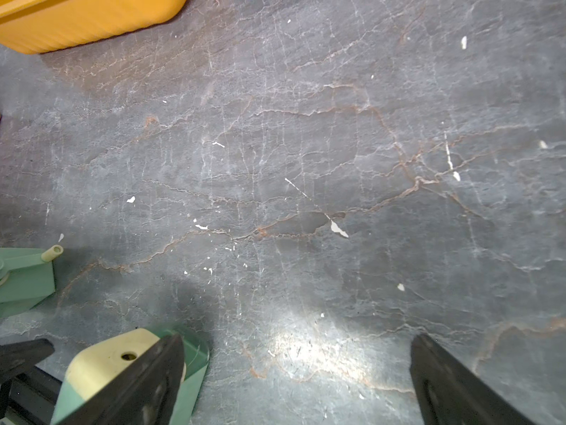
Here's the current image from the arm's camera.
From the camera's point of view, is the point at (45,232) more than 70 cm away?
No.
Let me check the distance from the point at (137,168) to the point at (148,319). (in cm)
14.7
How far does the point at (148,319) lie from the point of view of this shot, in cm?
23.3
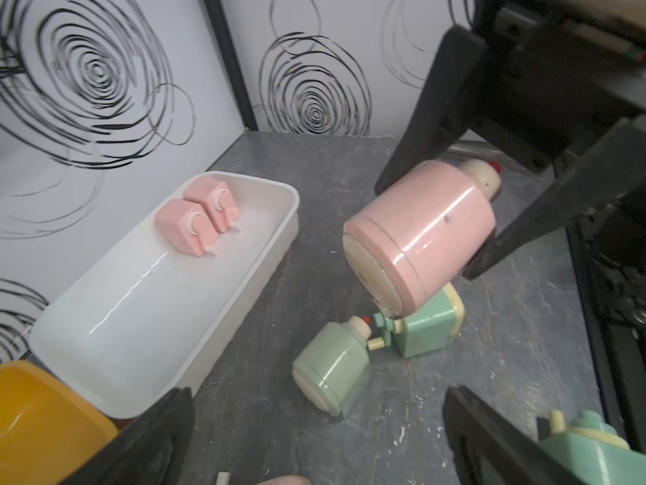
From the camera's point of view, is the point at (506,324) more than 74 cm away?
No.
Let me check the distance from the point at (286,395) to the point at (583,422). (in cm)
26.6
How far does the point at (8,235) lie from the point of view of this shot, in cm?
39.2
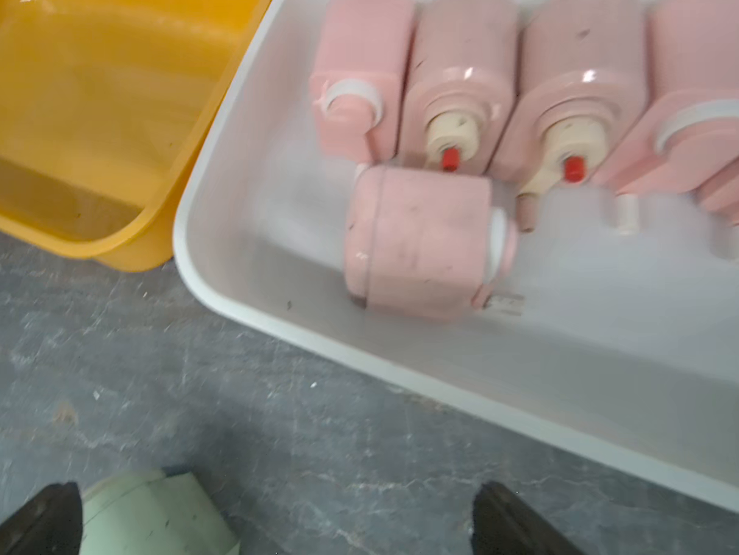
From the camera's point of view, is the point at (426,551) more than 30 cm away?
No.
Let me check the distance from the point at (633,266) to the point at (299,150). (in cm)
21.8
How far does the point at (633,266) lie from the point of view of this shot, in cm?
27.6
